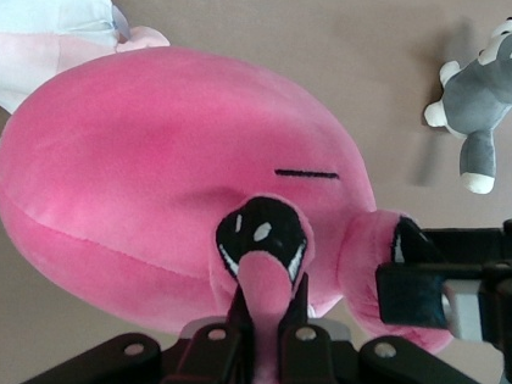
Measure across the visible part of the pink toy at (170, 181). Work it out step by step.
True span ≈ 16.2 cm
Endpoints: (23, 103), (374, 290)
Span in the image = sqrt((374 - 23)^2 + (290 - 103)^2) = 398 px
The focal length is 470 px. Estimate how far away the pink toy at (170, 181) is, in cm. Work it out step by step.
Distance = focal length * true span / span in the image = 470 * 16.2 / 398 = 19.1 cm
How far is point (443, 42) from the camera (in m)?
0.768
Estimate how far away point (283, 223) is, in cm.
15.2
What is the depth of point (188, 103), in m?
0.192
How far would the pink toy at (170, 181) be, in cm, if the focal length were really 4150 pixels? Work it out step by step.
Distance = focal length * true span / span in the image = 4150 * 16.2 / 398 = 168.9 cm
